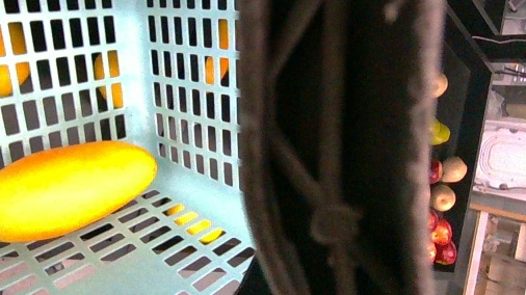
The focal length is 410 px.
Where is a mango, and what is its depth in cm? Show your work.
Location: (61, 190)
Endpoints: (46, 150), (77, 228)
Apparent span = √((77 - 46)² + (228 - 150)²) = 84 px
Physical span ≈ 5.8 cm
Distance = focal length × physical span / apparent span = 410 × 5.8 / 84 = 28.3 cm
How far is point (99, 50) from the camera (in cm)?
31.4
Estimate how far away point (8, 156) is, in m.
0.283
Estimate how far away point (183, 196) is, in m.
0.339
